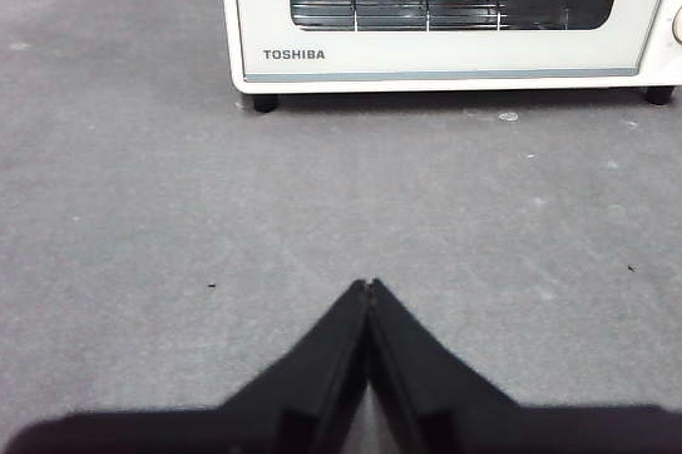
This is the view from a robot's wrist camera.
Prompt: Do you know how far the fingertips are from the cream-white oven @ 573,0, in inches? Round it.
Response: 14

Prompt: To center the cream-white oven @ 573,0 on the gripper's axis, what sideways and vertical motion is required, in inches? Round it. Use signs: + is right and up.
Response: 6, 2

